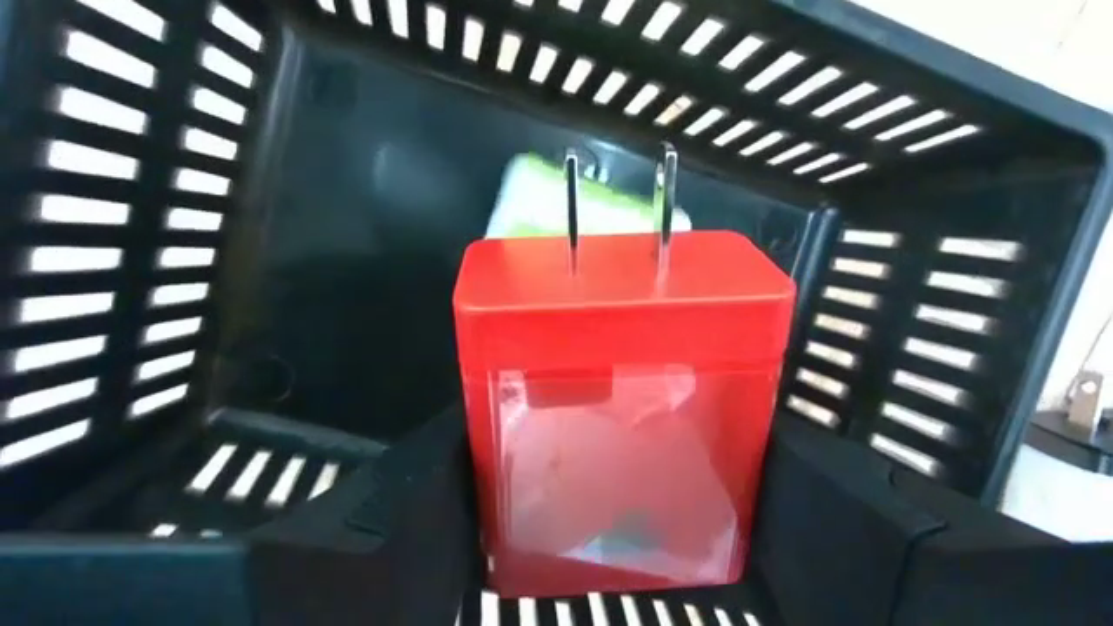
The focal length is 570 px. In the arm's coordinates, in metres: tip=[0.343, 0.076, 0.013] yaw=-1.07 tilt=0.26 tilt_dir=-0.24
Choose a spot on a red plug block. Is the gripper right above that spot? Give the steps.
Red plug block: pixel (621, 409)
Where the gripper would land: (613, 416)
Offset right in the image ≈ -0.006 m
Offset up in the image ≈ 0.011 m
Image right, in the arm's axes = (cos(yaw), sin(yaw)) = (cos(-1.07), sin(-1.07)) = (0.480, -0.877)
Image up, in the arm's axes = (-sin(yaw), cos(yaw)) = (0.877, 0.480)
Move = offset right × image right + offset up × image up = -0.006 × (0.480, -0.877) + 0.011 × (0.877, 0.480) = (0.007, 0.011) m
Goal = tip + move = (0.343, 0.076) + (0.007, 0.011) = (0.350, 0.087) m
Length of the move = √(0.007² + 0.011²) = 0.013 m
Lined up (within 0.02 m)? 0.013 < 0.02, so yes
